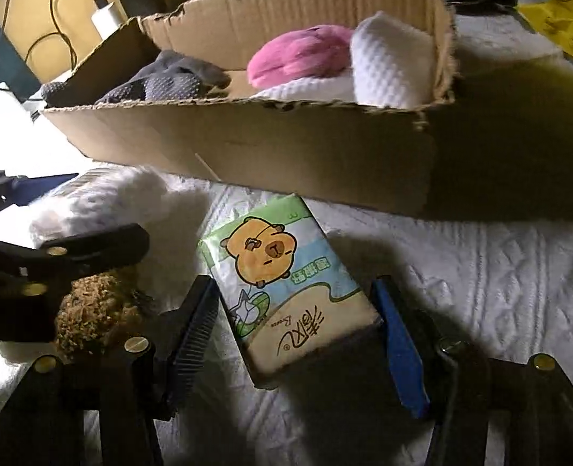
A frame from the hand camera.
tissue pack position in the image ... [282, 272]
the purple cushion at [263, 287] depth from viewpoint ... purple cushion not visible
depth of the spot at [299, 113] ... 4 in
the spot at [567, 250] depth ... 4 in
